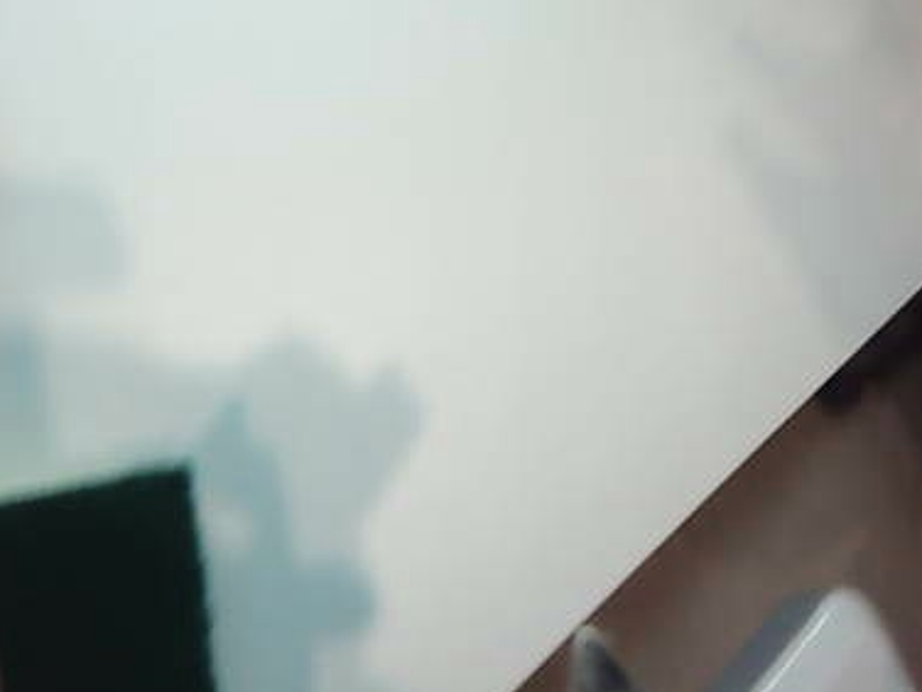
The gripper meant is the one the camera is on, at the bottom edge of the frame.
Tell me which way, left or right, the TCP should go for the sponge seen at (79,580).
left
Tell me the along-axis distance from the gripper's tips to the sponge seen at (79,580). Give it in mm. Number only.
91
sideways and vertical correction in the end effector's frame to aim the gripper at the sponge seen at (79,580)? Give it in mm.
left 52, down 82
